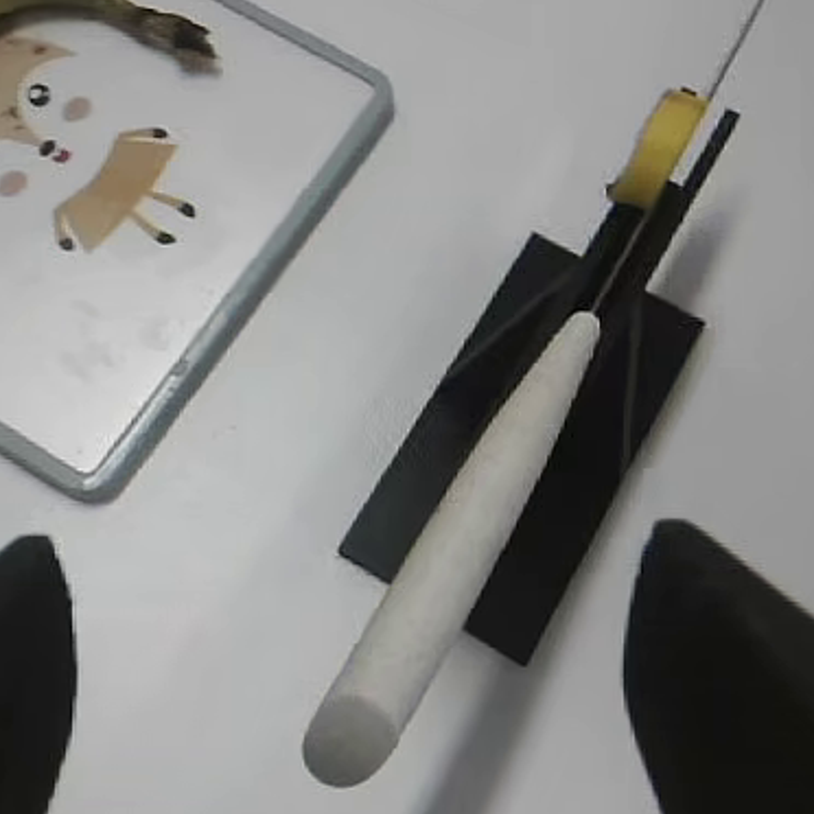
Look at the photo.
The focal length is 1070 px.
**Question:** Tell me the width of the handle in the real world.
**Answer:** 0.019 m

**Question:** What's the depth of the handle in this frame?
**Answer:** 0.248 m

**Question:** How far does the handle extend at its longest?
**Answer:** 0.132 m

